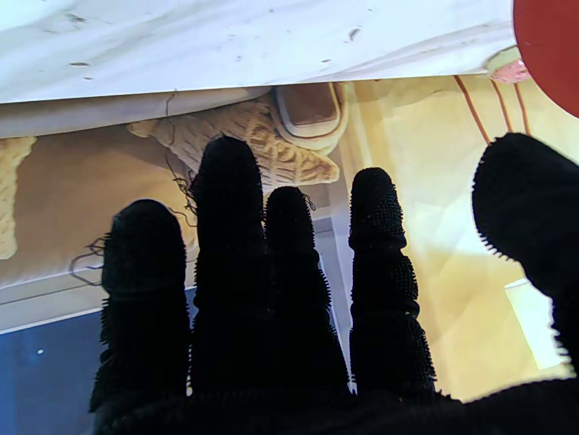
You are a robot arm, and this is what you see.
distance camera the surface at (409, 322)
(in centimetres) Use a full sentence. Along the camera's viewing axis, the surface at (409, 322) is 11.4 cm out.
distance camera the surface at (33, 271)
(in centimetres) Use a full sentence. Along the camera's viewing axis, the surface at (33, 271) is 47.2 cm out.
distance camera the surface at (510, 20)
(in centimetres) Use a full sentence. Along the camera's viewing axis, the surface at (510, 20) is 42.1 cm out.
